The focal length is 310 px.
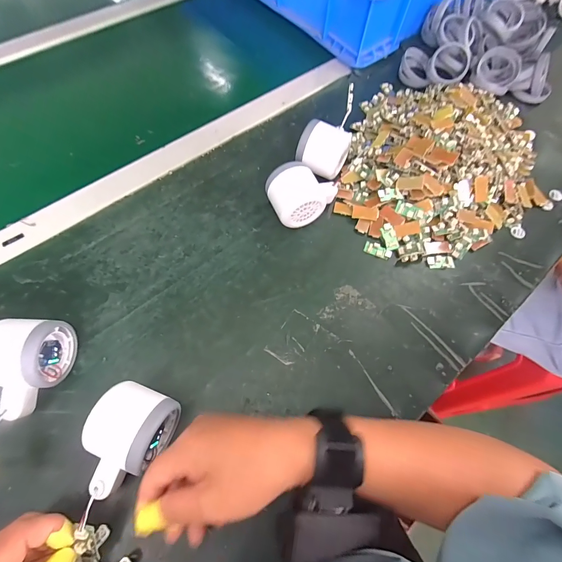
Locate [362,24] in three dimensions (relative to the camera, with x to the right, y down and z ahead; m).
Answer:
(0.117, -0.371, 0.452)

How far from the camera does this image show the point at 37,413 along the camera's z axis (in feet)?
0.938

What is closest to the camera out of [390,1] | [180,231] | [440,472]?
[440,472]

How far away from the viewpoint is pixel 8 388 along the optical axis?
0.882 ft

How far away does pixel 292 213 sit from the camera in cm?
35.1

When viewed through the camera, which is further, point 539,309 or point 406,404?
point 539,309

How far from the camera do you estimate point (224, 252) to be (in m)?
0.368

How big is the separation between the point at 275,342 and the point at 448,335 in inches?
7.31

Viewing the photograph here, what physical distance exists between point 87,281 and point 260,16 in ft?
2.100

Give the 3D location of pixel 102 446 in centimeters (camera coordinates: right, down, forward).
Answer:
(-14.3, 13.2, 24.9)

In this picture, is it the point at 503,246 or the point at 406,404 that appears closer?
the point at 406,404

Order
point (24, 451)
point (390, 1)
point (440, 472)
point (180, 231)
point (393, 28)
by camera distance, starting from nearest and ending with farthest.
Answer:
point (440, 472)
point (24, 451)
point (180, 231)
point (390, 1)
point (393, 28)

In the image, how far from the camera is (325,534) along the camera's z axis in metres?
0.231

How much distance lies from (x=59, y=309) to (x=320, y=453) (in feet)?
0.984

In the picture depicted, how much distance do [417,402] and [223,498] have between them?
19.9 cm

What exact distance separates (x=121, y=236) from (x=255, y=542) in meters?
0.331

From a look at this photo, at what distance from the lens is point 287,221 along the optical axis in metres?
0.360

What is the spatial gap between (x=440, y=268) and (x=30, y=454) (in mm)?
451

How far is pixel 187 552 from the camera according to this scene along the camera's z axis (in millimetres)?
252

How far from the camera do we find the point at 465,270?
0.364 metres

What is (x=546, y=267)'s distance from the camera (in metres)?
0.365

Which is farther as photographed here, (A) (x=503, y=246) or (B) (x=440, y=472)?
(A) (x=503, y=246)

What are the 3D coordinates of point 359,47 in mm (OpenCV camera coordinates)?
(119, -356, 477)
